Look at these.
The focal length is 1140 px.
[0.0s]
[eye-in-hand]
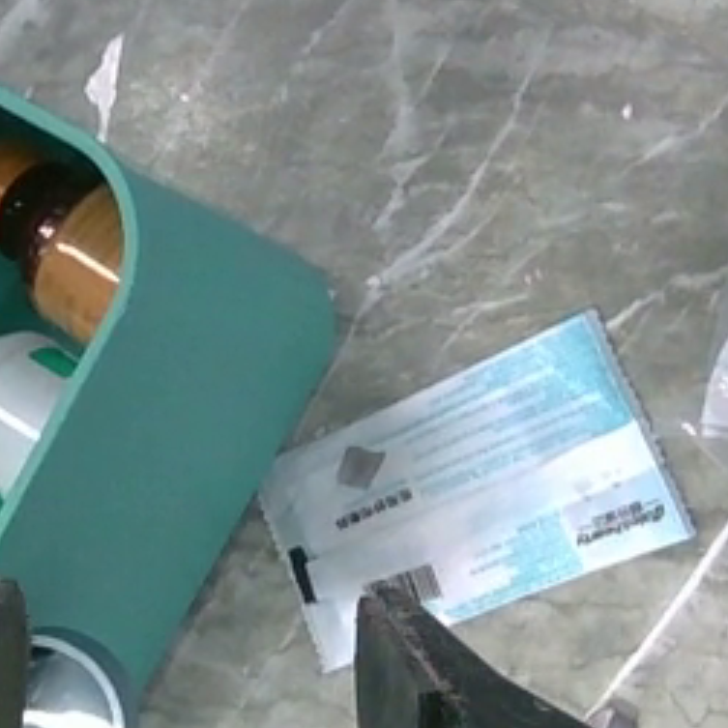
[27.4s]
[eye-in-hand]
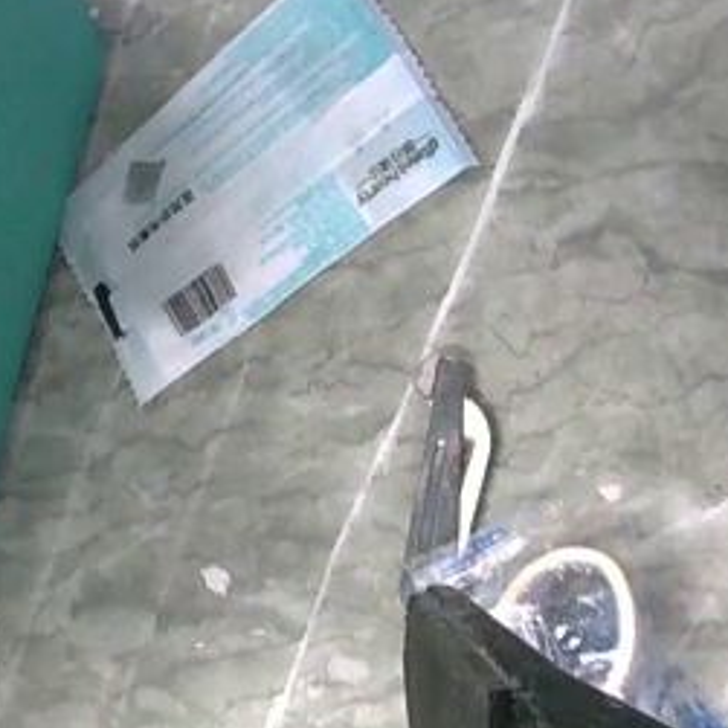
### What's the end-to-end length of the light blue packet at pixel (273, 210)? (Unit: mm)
101

